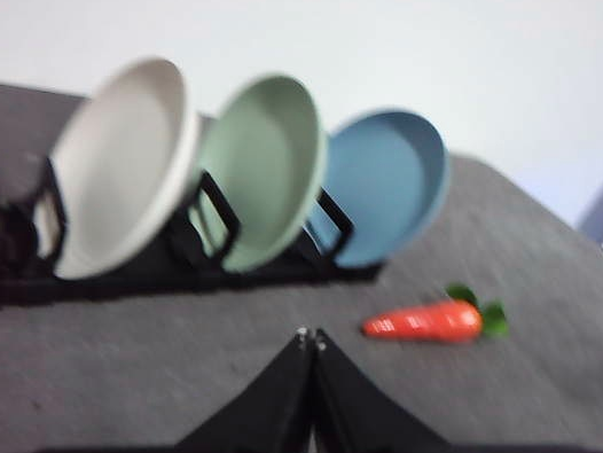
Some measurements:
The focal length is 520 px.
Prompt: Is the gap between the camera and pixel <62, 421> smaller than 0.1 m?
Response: no

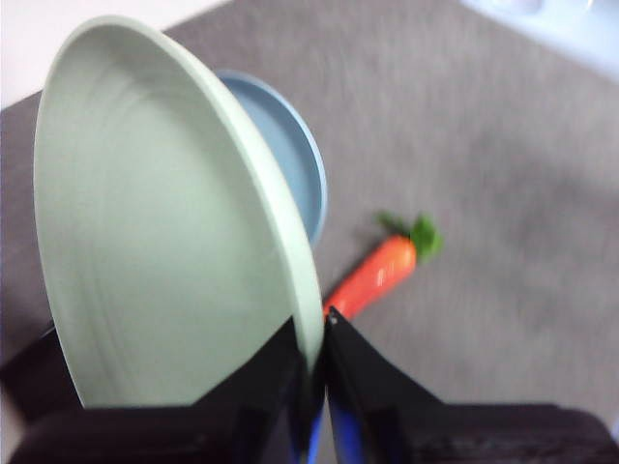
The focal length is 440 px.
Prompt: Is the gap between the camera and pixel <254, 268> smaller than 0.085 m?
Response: no

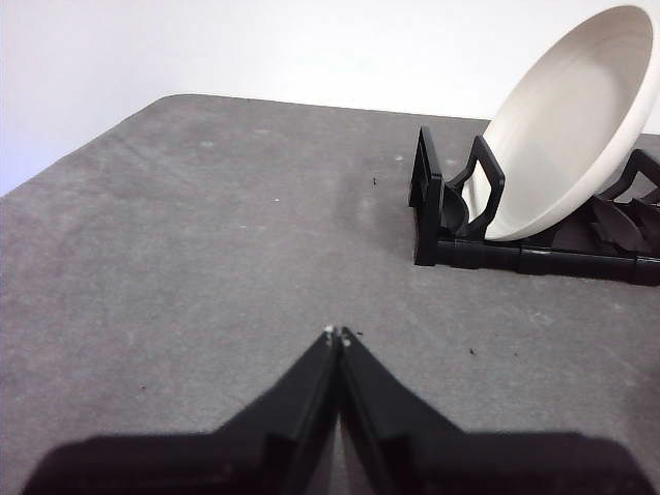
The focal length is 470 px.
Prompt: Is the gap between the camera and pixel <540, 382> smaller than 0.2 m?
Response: no

